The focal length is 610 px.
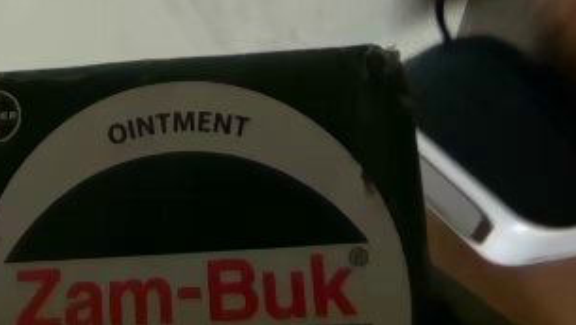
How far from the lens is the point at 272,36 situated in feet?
1.081

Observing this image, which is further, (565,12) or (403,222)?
(565,12)

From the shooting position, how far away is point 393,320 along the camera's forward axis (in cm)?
8.0

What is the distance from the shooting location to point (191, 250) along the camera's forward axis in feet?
0.252

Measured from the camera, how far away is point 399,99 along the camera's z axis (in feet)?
0.269

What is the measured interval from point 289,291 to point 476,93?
0.804 ft

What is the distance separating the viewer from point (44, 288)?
7.5cm

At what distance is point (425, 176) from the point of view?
12.56 inches

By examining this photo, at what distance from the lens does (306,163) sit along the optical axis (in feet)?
0.261

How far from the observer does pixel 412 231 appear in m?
0.081

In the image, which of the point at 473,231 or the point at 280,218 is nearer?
the point at 280,218

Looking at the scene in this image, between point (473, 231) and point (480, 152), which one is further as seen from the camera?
point (473, 231)

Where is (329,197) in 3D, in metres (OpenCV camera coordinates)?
(0.005, 0.004, 0.080)

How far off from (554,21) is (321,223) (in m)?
0.255

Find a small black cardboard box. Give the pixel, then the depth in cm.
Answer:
(186,263), 7.7 cm

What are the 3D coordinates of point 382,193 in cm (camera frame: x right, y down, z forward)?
(1.1, 0.4, 8.1)

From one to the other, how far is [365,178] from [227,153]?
17 millimetres
